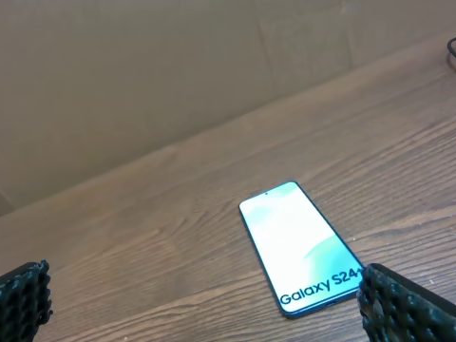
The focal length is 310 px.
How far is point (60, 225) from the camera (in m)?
0.532
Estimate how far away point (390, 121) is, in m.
0.402
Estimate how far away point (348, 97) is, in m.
0.498
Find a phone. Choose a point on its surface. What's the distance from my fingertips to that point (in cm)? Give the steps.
Where the fingertips would meet: at (191, 280), depth ≈ 9.5 cm
Phone: at (313, 267), depth ≈ 26.4 cm
Forward = object depth - fingertip depth = 26.4 - 9.5 = 16.9 cm
Right of the fingertips ≈ 10.2 cm
Down from the fingertips ≈ 4.9 cm
Straight-line distance = √(forward² + right² + down²) = √(16.9² + 10.2² + 4.9²) = 20.3 cm
